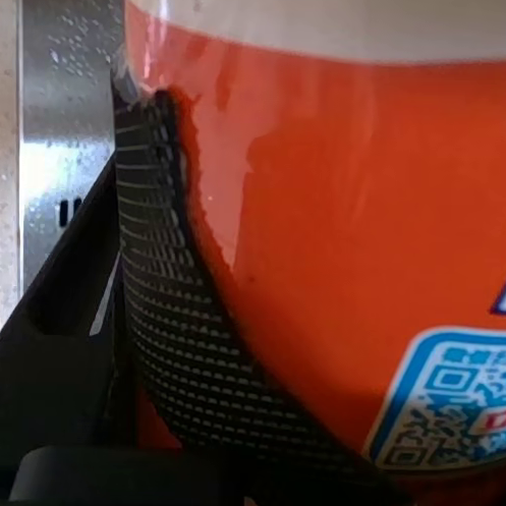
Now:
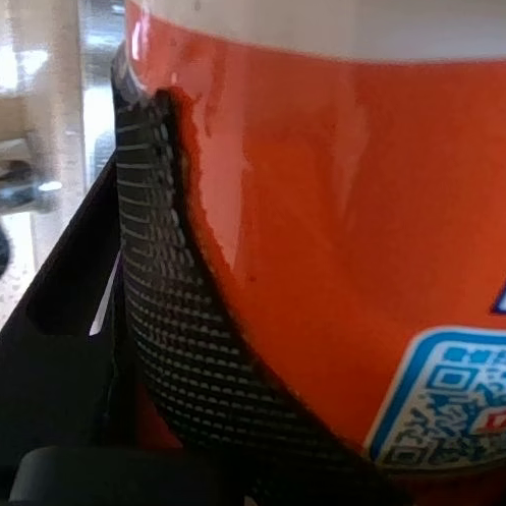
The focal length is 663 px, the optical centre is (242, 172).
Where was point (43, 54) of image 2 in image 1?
out of view
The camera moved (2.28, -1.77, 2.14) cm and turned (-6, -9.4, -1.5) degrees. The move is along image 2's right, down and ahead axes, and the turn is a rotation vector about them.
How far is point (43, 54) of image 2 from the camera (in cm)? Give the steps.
Same point in image 1: out of view, so can't triangulate
Depth by eye ≈ 35.5 cm
